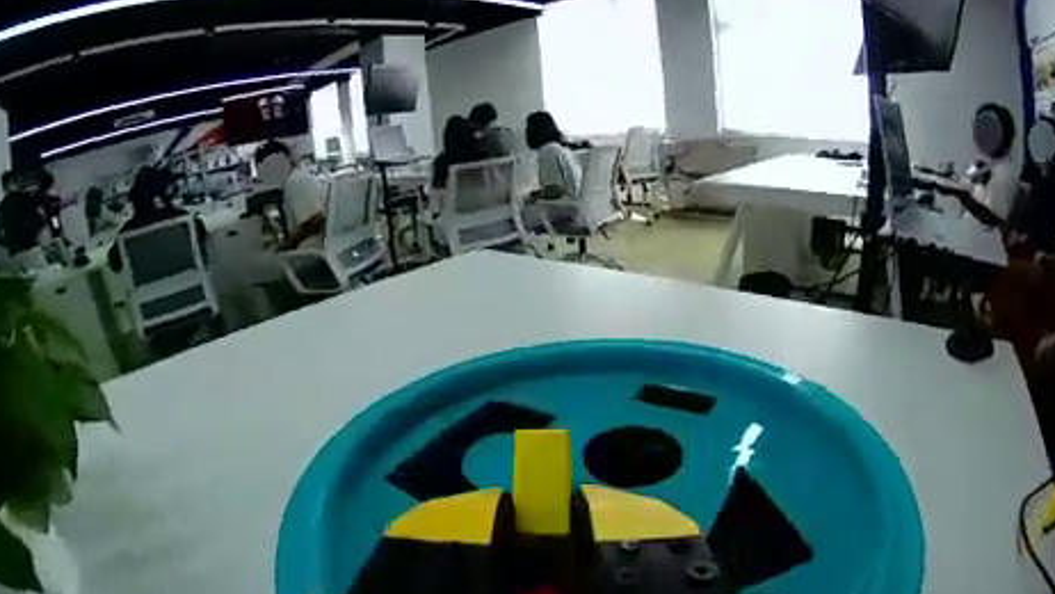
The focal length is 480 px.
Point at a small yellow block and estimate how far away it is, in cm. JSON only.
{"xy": [544, 476], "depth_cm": 11.7}
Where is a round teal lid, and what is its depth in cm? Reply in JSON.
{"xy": [818, 480], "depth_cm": 12.4}
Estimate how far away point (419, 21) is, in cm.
512.1
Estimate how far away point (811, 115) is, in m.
3.713
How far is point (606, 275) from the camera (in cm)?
93.7
